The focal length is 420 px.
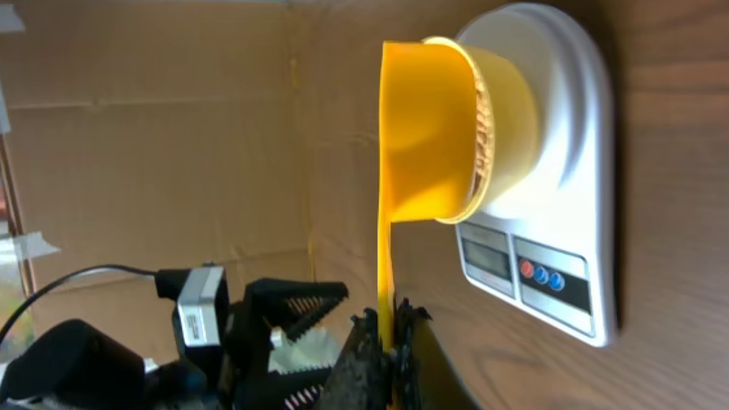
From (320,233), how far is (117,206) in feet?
1.447

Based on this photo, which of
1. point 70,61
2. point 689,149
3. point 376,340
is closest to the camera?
point 376,340

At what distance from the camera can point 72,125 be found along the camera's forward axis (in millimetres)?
883

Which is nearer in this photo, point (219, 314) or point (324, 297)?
point (219, 314)

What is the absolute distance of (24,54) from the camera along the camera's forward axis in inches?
33.36

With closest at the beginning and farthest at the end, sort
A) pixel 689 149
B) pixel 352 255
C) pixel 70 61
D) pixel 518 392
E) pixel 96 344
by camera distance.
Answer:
pixel 689 149, pixel 96 344, pixel 518 392, pixel 352 255, pixel 70 61

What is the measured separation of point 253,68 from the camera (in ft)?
3.226

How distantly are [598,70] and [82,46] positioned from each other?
0.992 metres

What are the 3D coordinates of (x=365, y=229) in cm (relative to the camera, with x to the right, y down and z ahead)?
(0.2, 3.9, 68.0)

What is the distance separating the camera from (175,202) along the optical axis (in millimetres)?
961

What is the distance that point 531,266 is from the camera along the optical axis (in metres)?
0.298

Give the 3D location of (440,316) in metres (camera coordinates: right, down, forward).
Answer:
(0.087, 0.127, 0.480)

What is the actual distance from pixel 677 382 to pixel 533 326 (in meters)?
0.113

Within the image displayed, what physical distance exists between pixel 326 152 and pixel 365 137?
227mm

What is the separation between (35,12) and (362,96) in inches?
28.48

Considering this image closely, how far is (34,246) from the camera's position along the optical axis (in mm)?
888

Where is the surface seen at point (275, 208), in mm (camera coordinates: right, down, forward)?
(-215, 9, 1032)

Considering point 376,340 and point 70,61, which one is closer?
point 376,340

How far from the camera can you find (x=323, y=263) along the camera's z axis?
0.986 meters

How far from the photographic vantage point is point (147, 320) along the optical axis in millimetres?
972

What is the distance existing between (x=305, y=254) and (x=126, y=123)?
0.494 meters

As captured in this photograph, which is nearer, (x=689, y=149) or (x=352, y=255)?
(x=689, y=149)

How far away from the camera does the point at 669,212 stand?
219 millimetres
